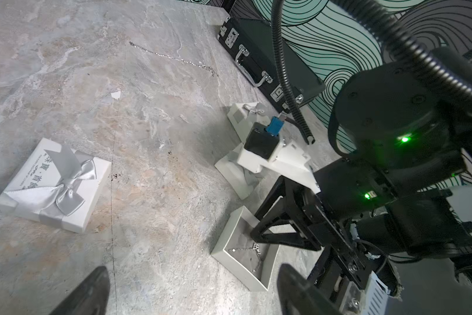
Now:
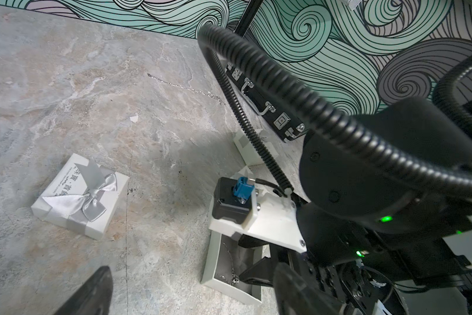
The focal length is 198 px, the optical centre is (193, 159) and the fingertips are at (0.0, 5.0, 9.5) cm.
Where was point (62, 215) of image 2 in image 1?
[32, 211]
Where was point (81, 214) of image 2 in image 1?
[55, 208]
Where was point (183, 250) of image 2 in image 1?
[175, 237]
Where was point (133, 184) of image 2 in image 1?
[118, 169]
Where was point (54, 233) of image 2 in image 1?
[28, 229]
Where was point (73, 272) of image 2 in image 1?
[53, 270]
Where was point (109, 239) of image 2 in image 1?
[92, 231]
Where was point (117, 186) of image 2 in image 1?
[96, 173]
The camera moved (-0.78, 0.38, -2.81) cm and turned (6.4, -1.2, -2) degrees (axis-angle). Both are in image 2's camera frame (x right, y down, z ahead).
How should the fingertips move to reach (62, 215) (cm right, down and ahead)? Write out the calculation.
In image 1: (32, 211)
Lens distortion: small
Without the rotation = (32, 211) rotated by (-6.4, 1.2, 2) degrees = (31, 229)
Shift in x = 31 - 62 = -31 px
Pixels from centre = 31 - 193 = -162 px
Depth = (focal length × move right - pixels from centre × move ahead) / shift = (198 × (-0.78) - (-162) × (-2.81)) / (-31) = (-154.44 - 455.22) / (-31) = -609.66 / (-31) = 19.7 cm
Right of the camera ≈ -13.1 cm
Down from the camera ≈ 5.2 cm
From the fingertips = (right, down, depth) - fingertips = (-13.1, 5.2, 19.7) - (0.0, 5.0, 9.5) = (-13.1, 0.2, 10.2) cm
If I closed now, would that point be between the fingertips? no
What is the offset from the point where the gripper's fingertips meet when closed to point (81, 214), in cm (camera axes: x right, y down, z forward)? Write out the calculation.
In image 1: (55, 208)
Lens distortion: small
Without the rotation = (55, 208) rotated by (-6.4, 1.2, 2) degrees = (55, 226)
Shift in x = 55 - 81 = -26 px
Pixels from centre = 55 - 193 = -138 px
Depth = (focal length × move right - pixels from centre × move ahead) / shift = (198 × (-0.78) - (-138) × (-2.81)) / (-26) = (-154.44 - 387.78) / (-26) = -542.22 / (-26) = 20.9 cm
Right of the camera ≈ -11.9 cm
Down from the camera ≈ 5.4 cm
From the fingertips = (right, down, depth) - fingertips = (-11.9, 5.4, 20.9) - (0.0, 5.0, 9.5) = (-11.9, 0.4, 11.4) cm
If I closed now, would that point be between the fingertips? no
